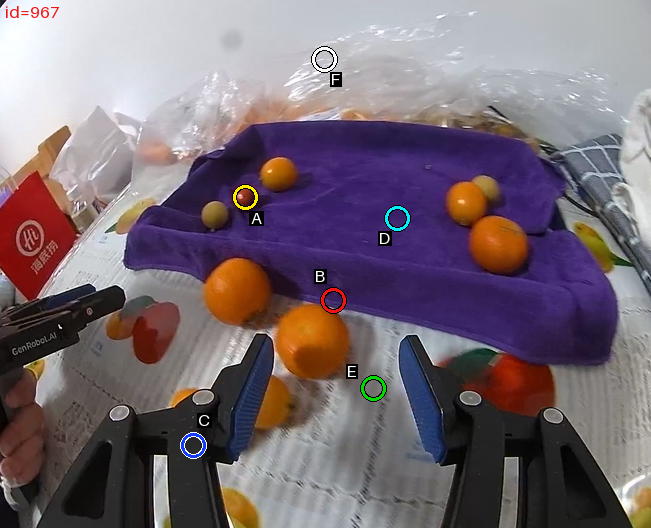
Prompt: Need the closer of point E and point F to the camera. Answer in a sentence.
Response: Of point E and point F, the shallower in depth is point E.

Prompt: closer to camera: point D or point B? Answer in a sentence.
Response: The nearer to the camera, of point D and point B, is point B.

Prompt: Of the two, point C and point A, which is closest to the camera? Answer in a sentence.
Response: Of point C and point A, the camera is closer to point C.

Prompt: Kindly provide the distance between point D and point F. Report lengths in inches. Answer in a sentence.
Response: The real-world distance between point D and point F is approximately 10.6in.

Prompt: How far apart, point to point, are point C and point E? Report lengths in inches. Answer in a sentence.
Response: The estimated distance from point E to point C is 4.2in.

